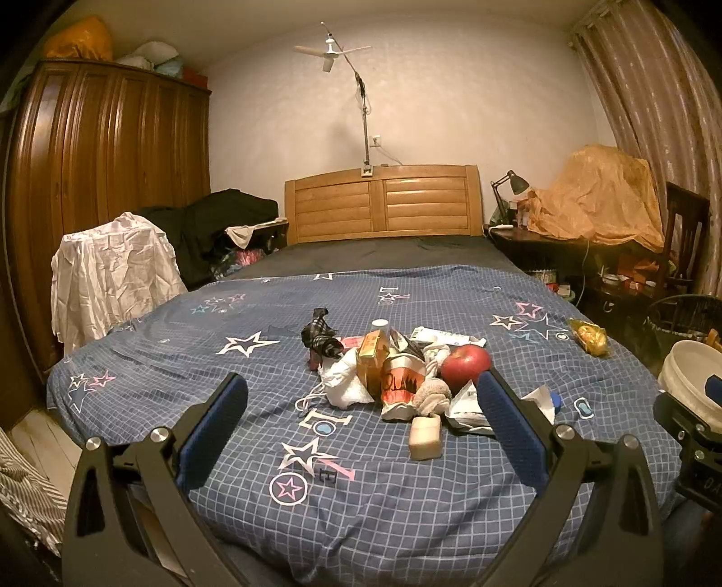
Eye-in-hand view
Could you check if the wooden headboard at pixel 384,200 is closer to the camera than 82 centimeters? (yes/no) No.
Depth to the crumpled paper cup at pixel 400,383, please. 34.6 centimeters.
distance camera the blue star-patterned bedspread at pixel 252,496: 21.3 centimeters.
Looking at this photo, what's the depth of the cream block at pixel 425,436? 25.5 centimeters.
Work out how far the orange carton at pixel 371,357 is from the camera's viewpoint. 33.9 centimeters.
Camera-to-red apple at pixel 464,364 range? 35.6 centimeters.
